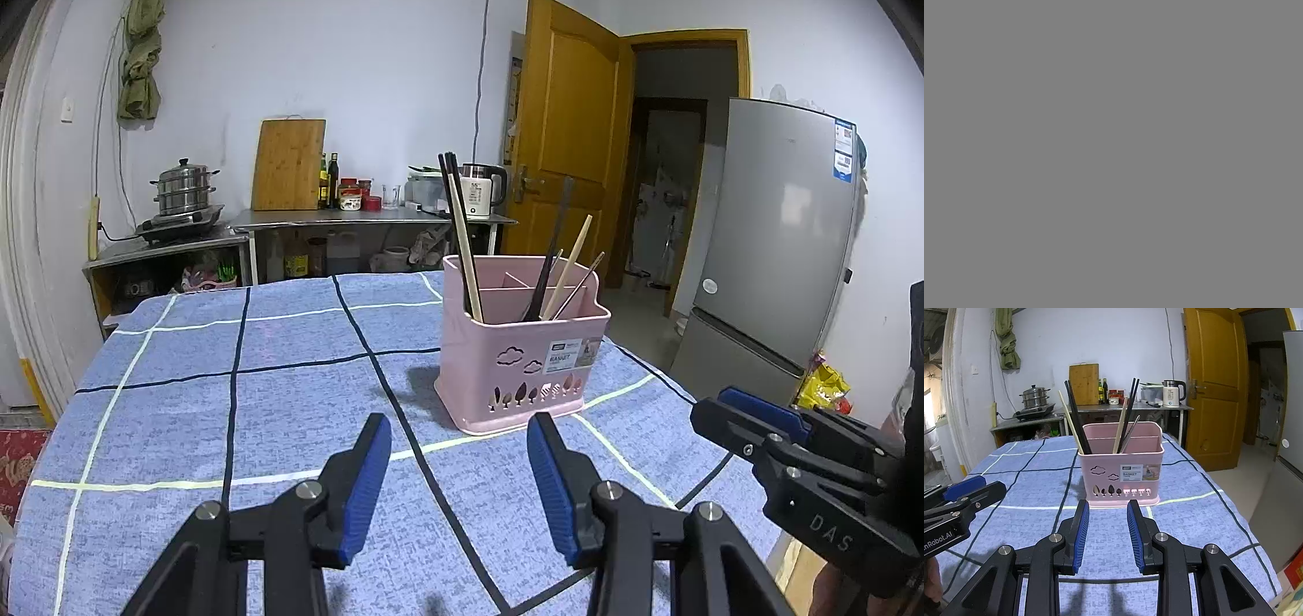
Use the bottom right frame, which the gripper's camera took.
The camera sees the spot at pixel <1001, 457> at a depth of 22in.
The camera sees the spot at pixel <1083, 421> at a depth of 65in.
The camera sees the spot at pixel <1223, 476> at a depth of 63in.
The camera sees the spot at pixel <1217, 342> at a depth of 44in.
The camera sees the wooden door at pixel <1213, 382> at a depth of 51in.
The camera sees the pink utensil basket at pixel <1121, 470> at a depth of 11in.
